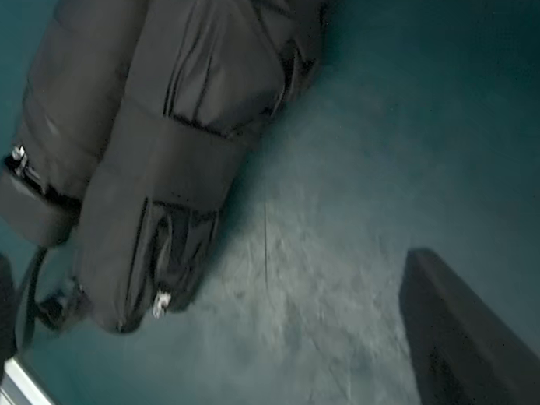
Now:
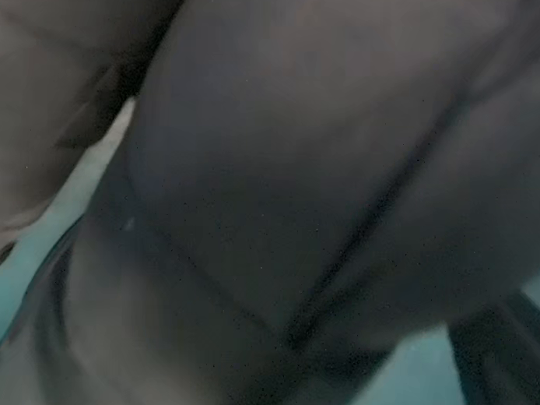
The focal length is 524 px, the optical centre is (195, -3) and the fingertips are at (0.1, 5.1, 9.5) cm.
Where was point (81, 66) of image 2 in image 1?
[116, 62]
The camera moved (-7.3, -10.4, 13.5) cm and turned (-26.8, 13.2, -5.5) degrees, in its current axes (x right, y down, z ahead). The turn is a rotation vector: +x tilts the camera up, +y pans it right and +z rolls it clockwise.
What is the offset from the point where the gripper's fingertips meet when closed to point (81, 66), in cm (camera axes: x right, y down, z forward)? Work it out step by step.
Match in image 1: (116, 62)
Lens distortion: small
Without the rotation = (116, 62) rotated by (26.8, -13.2, 5.5) degrees = (-19, -212)
Shift in y = -212 - 66 = -278 px
Pixels from centre = -212 - (-3) = -209 px
Depth = (focal length * move down - pixels from centre * move ahead) / shift = (524 * (-10.4) - (-209) * 13.5) / (-278) = (-5449.6 - (-2821.5)) / (-278) = -2628.1 / (-278) = 9.5 cm
Right of the camera = (x - centre x) * depth / focal length = (81 - 195) * 9.5 / 524 = -2.1 cm
Down from the camera = (y - centre y) * depth / focal length = (66 - (-3)) * 9.5 / 524 = 1.3 cm
From the fingertips = (right, down, depth) - fingertips = (-2.1, 1.3, 9.5) - (0.1, 5.1, 9.5) = (-2.2, -3.8, 0.0) cm
Is that point where the fingertips would close? no
